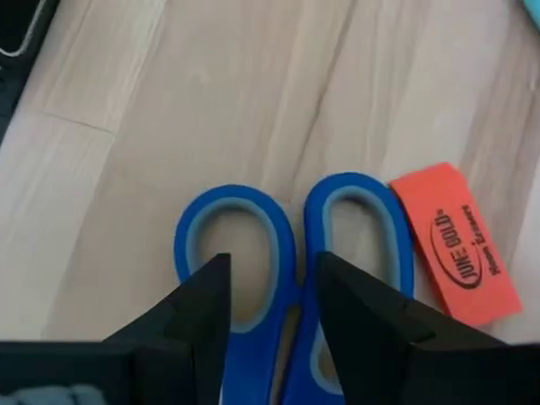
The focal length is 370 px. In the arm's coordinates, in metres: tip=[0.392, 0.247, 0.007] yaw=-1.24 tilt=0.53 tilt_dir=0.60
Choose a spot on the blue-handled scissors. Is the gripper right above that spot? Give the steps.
Blue-handled scissors: at (284, 261)
Going straight down, the gripper lands at: (273, 265)
Gap right in the image ~ 0.003 m
Gap up in the image ~ 0.001 m
Image right, in the arm's axes = (cos(yaw), sin(yaw)) = (cos(-1.24), sin(-1.24)) = (0.325, -0.946)
Image up, in the arm's axes = (-sin(yaw), cos(yaw)) = (0.946, 0.325)
Move = gap right * image right + gap up * image up = 0.003 * (0.325, -0.946) + 0.001 * (0.946, 0.325) = (0.002, -0.003) m
Target = tip + move = (0.392, 0.247) + (0.002, -0.003) = (0.394, 0.244) m
Distance to move = sqrt(0.002**2 + (-0.003)**2) = 0.004 m
Lined up (within 0.02 m)? 0.004 < 0.02, so yes
